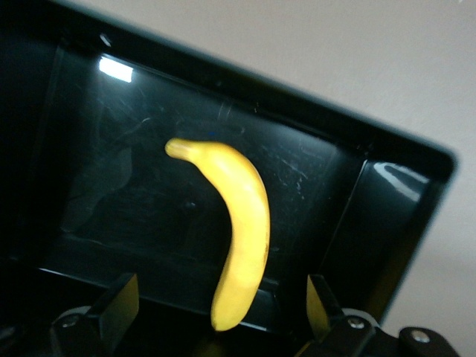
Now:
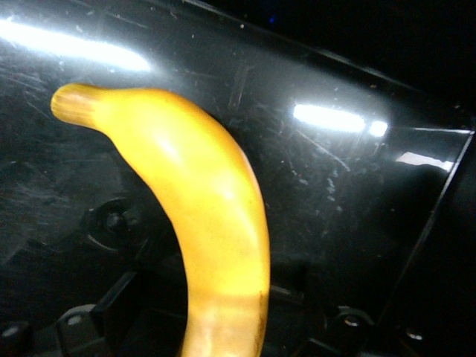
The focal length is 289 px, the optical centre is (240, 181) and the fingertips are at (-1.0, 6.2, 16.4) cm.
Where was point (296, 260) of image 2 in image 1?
[281, 224]
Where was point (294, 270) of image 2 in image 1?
[281, 229]
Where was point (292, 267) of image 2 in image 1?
[279, 228]
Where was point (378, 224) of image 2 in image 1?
[323, 206]
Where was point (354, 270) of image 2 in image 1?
[311, 229]
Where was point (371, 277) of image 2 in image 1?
[320, 233]
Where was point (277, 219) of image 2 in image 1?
[272, 203]
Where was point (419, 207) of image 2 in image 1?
[342, 196]
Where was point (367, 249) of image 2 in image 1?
[317, 218]
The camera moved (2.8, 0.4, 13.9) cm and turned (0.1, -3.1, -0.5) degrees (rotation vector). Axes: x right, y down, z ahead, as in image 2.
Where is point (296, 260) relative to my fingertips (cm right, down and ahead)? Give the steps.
In image 1: (281, 224)
Lens distortion: small
Without the rotation = (281, 224) rotated by (-0.1, 3.1, 0.5) degrees = (297, 225)
Shift in y = 225 - 260 = -35 px
Pixels from centre = 225 - 181 = 44 px
Depth = (focal length * move down - pixels from centre * move ahead) / shift = (289 * 0.4 - 44 * 13.9) / (-35) = (115.6 - 611.6) / (-35) = -496 / (-35) = 14.2 cm
Right of the camera = (x - centre x) * depth / focal length = (296 - 240) * 14.2 / 289 = 2.8 cm
Down from the camera = (y - centre y) * depth / focal length = (260 - 181) * 14.2 / 289 = 3.9 cm
Offset = (right, down, depth) - fingertips = (2.8, 3.9, 14.2) - (-1.0, 6.2, 16.4) = (3.8, -2.3, -2.2) cm
If I closed now, would that point be between the fingertips? no
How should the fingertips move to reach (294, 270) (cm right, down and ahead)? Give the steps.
In image 1: (281, 229)
Lens distortion: small
Without the rotation = (281, 229) rotated by (-0.1, 3.1, 0.5) degrees = (297, 230)
Shift in y = 230 - 270 = -40 px
Pixels from centre = 230 - 181 = 49 px
Depth = (focal length * move down - pixels from centre * move ahead) / shift = (289 * 0.4 - 49 * 13.9) / (-40) = (115.6 - 681.1) / (-40) = -565.5 / (-40) = 14.1 cm
Right of the camera = (x - centre x) * depth / focal length = (294 - 240) * 14.1 / 289 = 2.6 cm
Down from the camera = (y - centre y) * depth / focal length = (270 - 181) * 14.1 / 289 = 4.3 cm
Offset = (right, down, depth) - fingertips = (2.6, 4.3, 14.1) - (-1.0, 6.2, 16.4) = (3.6, -1.9, -2.3) cm
If I closed now, would that point be between the fingertips? no
